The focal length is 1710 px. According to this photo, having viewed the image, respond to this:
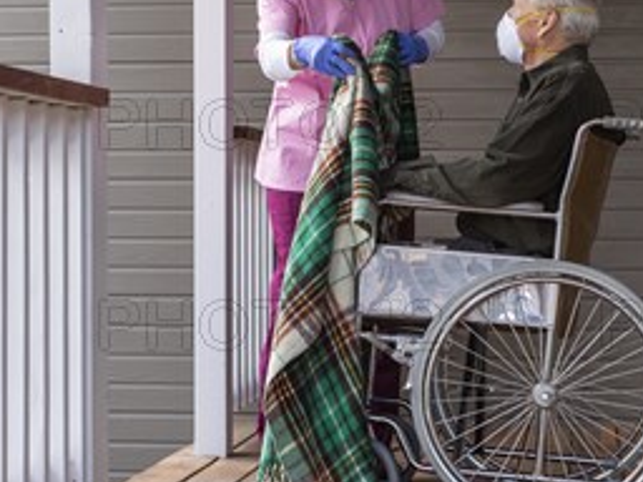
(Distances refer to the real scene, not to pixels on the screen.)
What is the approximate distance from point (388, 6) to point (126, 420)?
2604 mm

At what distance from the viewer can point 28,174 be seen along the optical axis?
10.6 ft

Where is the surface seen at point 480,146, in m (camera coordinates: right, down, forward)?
(0.57, -0.33, 6.06)

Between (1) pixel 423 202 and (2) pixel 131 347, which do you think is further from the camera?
(2) pixel 131 347

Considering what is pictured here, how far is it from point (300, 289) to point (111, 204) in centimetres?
264

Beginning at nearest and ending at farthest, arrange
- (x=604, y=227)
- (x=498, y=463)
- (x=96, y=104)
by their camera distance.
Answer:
(x=96, y=104)
(x=498, y=463)
(x=604, y=227)

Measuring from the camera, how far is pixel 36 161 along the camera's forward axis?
3339 mm

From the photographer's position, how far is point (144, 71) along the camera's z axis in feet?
20.7

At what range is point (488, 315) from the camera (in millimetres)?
3771

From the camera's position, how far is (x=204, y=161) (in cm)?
482

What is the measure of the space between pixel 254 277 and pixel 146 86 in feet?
3.47

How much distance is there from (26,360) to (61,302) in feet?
0.86

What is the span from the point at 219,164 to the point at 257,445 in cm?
93

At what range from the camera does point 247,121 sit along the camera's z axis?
6143 mm

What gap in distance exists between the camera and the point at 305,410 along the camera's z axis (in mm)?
3802

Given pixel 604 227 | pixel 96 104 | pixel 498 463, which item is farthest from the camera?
pixel 604 227

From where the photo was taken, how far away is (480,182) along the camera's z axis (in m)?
3.79

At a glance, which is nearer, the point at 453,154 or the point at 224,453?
the point at 224,453

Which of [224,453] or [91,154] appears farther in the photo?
[224,453]

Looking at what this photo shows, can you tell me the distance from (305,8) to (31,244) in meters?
1.21

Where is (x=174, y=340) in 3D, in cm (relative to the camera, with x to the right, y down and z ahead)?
(-55, 37, 638)

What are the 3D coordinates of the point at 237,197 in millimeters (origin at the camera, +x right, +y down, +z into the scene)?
(-267, -140, 5436)

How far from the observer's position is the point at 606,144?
3851mm
